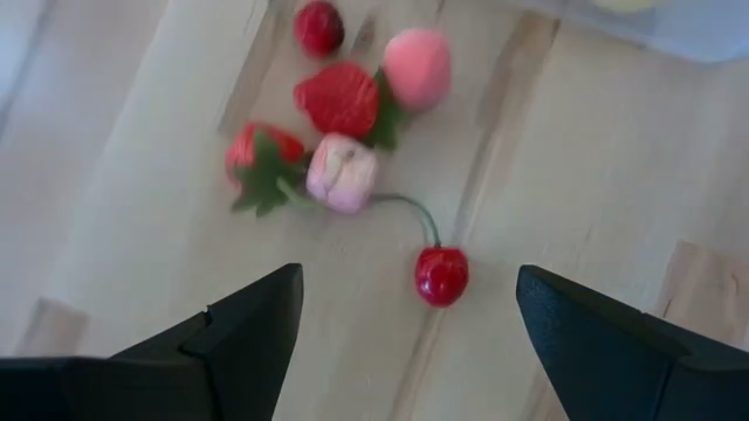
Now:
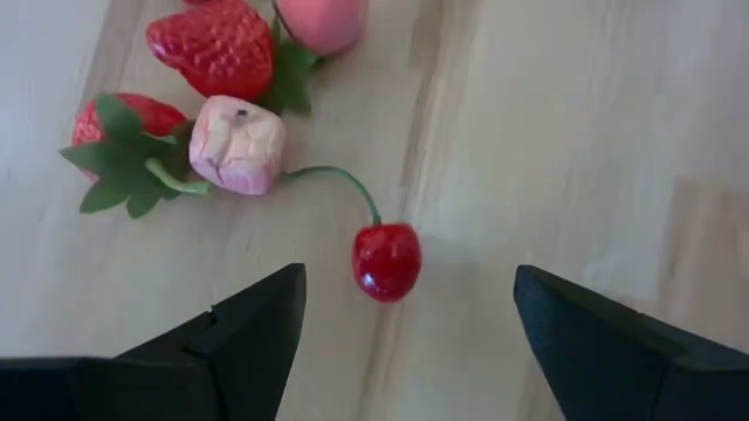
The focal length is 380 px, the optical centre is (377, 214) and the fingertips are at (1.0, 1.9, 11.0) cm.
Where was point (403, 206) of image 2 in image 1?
[456, 233]
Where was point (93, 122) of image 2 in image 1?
[248, 149]
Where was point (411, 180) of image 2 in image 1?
[465, 214]
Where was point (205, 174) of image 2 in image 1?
[317, 194]
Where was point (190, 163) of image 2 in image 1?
[308, 184]
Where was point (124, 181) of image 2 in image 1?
[259, 191]
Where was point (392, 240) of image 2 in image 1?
[448, 261]
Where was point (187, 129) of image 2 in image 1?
[308, 157]
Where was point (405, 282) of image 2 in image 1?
[454, 294]
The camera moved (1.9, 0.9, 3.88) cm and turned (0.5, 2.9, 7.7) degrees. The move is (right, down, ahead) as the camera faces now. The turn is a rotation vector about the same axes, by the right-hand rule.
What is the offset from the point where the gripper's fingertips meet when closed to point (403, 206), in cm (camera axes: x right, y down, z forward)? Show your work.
Match in image 1: (456, 233)
Lens distortion: small
Corrected for the turn = (456, 233) rotated by (-0.5, -2.9, -7.7) degrees = (438, 227)
Disparity in x = 438 - 403 = 35 px
Pixels from centre = 438 - 377 = 61 px
Depth = (focal length * move right - pixels from centre * move ahead) / disparity = (380 * 1.9 - 61 * 3.88) / 35 = (722 - 236.68) / 35 = 485.32 / 35 = 13.9 cm
Right of the camera = (x - centre x) * depth / focal length = (403 - 377) * 13.9 / 380 = 1.0 cm
Down from the camera = (y - centre y) * depth / focal length = (206 - 214) * 13.9 / 380 = -0.3 cm
From the fingertips = (right, down, depth) - fingertips = (1.0, -0.3, 13.9) - (1.0, 1.9, 11.0) = (0.0, -2.2, 2.9) cm
Is that point where the fingertips would close? no
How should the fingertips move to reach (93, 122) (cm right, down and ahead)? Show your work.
Match in image 1: (248, 149)
Lens distortion: small
Corrected for the turn = (248, 149) rotated by (-0.5, -2.9, -7.7) degrees = (219, 171)
Disparity in x = 219 - 93 = 126 px
Pixels from centre = 219 - 377 = -158 px
Depth = (focal length * move right - pixels from centre * move ahead) / disparity = (380 * 1.9 - (-158) * 3.88) / 126 = (722 - (-613.04)) / 126 = 1335.04 / 126 = 10.6 cm
Right of the camera ~ -8.1 cm
Down from the camera ~ -2.6 cm
From the fingertips = (right, down, depth) - fingertips = (-8.1, -2.6, 10.6) - (1.0, 1.9, 11.0) = (-9.1, -4.5, -0.4) cm
Is that point where the fingertips would close? no
